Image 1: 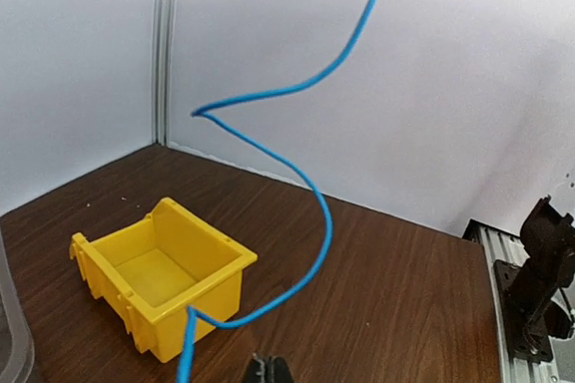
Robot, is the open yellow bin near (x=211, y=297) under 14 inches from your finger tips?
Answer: yes
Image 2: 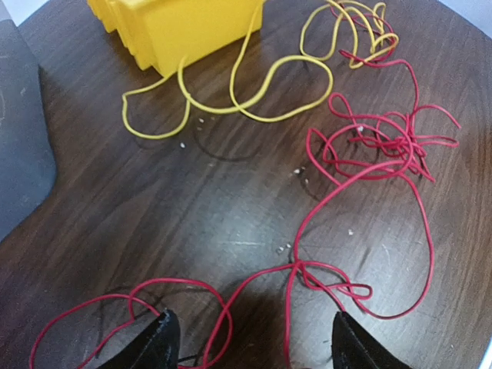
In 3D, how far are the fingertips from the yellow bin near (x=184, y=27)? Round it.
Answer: about 7 inches
